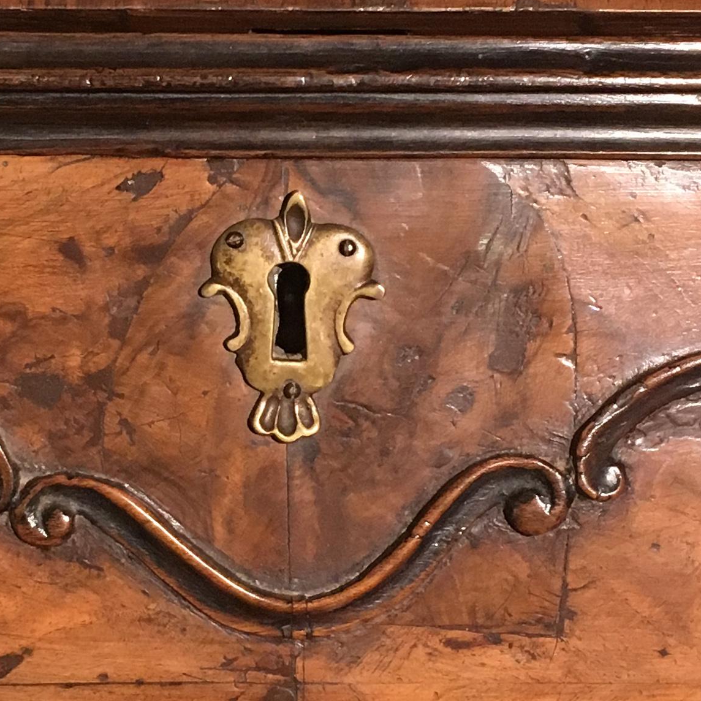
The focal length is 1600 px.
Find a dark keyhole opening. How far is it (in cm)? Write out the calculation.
Location: (290, 311)
Edges: (290, 263), (290, 361)
Size in the image = 361 - 263 = 98 px
Physical size ≈ 2.7 cm
Depth = focal length * physical size / size in the image = 1600 * 2.7 / 98 = 44.1 cm
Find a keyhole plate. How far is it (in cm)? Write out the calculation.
Location: (291, 309)
Edges: (284, 441), (295, 192)
Size in the image = sqrt((295 - 284)^2 + (441 - 192)^2) = 249 px
Physical size ≈ 6.8 cm
Depth = focal length * physical size / size in the image = 1600 * 6.8 / 249 = 43.7 cm
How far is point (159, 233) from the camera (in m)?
0.437
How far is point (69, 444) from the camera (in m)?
0.440
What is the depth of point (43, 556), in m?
0.443
